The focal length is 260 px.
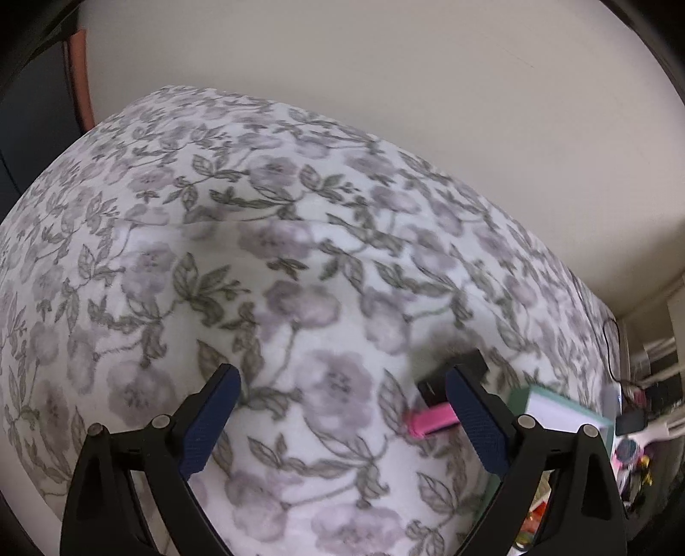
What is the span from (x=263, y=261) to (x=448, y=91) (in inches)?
14.76

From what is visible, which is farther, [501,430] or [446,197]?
[446,197]

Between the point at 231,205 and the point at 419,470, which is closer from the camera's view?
the point at 419,470

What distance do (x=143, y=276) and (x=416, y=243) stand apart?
11.54 inches

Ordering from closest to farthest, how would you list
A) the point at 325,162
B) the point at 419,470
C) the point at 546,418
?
1. the point at 419,470
2. the point at 546,418
3. the point at 325,162

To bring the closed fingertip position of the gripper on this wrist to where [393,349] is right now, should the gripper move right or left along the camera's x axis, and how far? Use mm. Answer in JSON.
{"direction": "right", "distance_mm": 47}

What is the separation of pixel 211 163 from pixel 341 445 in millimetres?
355

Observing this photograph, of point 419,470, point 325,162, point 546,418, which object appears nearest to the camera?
point 419,470

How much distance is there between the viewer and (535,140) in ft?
0.92

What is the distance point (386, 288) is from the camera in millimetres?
254

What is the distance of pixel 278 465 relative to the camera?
164mm

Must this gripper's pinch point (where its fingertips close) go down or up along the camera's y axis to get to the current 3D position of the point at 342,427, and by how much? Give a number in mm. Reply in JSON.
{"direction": "down", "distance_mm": 71}

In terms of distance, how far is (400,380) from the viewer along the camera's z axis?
0.711 ft

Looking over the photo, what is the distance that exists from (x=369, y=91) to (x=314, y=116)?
0.348ft

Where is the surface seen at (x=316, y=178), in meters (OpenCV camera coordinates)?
(-0.032, -0.144, 0.306)

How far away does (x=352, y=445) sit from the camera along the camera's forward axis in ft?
0.60

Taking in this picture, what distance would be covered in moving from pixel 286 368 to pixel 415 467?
0.461 ft

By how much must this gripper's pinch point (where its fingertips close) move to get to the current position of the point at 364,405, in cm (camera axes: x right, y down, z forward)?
(1.9, 5.6, 7.0)

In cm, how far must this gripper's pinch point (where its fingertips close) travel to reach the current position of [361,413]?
9.2

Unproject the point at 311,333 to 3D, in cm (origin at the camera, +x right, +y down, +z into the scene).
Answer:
(-2.5, 3.3, 21.9)

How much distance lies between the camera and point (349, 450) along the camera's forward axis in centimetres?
18.2

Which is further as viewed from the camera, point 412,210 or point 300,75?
point 300,75

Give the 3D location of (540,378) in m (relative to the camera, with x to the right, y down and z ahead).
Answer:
(0.246, 0.105, 0.246)

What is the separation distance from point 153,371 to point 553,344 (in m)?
0.47

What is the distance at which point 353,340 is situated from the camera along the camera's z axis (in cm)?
22.4

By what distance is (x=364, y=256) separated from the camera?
26.5 cm

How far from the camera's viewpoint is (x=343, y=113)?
1.279 ft
